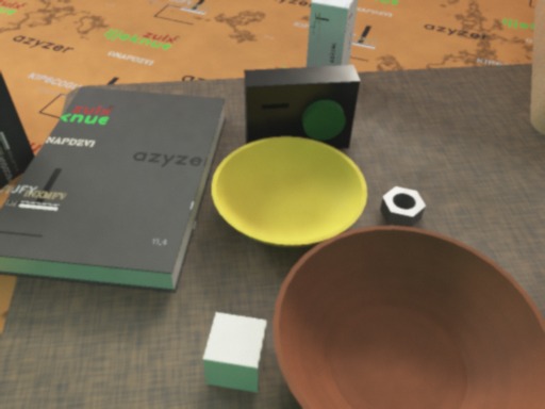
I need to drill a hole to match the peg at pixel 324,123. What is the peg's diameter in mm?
32
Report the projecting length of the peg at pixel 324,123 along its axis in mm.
8
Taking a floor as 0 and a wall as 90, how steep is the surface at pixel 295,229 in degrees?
0
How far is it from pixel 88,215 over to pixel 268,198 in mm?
123
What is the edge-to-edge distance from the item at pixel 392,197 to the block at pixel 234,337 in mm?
127
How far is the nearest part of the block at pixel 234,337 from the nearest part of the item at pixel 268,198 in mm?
56
